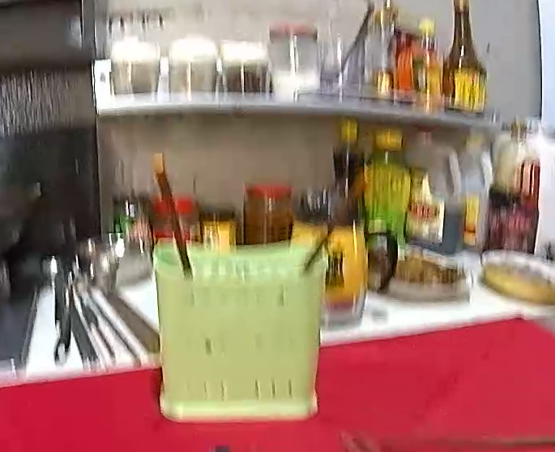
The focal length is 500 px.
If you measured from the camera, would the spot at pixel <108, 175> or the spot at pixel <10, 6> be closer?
Should be the spot at pixel <10, 6>.
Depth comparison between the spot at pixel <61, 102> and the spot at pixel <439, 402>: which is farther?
The spot at pixel <61, 102> is deeper.
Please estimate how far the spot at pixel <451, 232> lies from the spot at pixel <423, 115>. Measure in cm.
Straight line: 25.0 cm.
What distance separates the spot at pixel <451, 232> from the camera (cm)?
It's 101.0 cm away.
